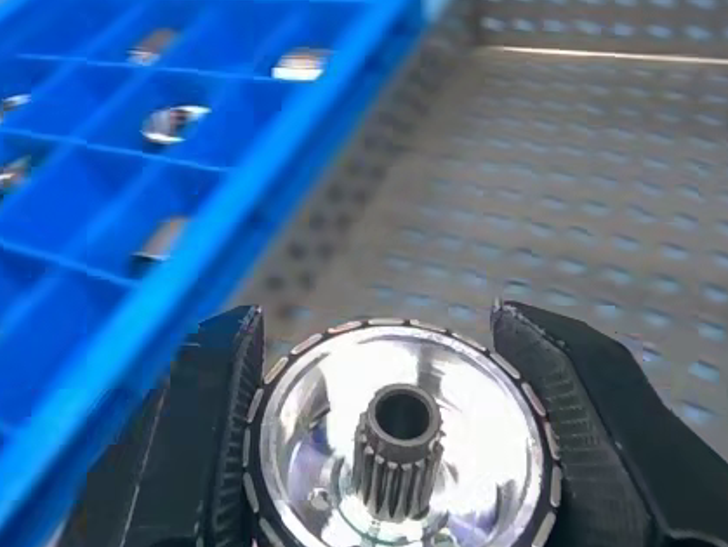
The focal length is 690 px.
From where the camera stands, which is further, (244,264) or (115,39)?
(115,39)

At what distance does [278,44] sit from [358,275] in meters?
0.13

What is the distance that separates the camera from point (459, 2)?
35.5 centimetres

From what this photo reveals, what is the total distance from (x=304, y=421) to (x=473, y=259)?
7.87 inches

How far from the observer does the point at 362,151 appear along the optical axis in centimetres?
28.6

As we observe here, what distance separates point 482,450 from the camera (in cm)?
8.1

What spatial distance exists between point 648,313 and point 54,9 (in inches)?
14.47

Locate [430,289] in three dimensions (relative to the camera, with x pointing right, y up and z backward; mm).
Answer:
(25, -6, -269)

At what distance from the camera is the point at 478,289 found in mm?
266

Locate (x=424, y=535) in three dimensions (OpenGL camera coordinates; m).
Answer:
(0.006, -0.029, -0.077)

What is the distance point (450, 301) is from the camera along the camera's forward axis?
0.26 metres

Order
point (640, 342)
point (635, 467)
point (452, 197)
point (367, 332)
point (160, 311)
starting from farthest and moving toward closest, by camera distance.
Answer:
point (452, 197) > point (640, 342) > point (160, 311) > point (367, 332) > point (635, 467)

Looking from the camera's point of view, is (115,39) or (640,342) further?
(115,39)

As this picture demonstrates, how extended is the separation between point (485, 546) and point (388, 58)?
0.860 ft

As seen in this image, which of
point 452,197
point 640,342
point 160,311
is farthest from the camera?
point 452,197

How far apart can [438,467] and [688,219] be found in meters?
0.23

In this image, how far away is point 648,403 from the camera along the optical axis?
0.246 ft

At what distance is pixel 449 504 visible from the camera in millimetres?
80

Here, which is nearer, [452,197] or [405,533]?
[405,533]

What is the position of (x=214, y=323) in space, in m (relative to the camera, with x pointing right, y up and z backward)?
(-0.020, -0.007, -0.091)

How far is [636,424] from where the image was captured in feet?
0.24

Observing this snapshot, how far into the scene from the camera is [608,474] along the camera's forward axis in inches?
2.74

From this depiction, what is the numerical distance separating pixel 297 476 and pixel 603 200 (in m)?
0.24
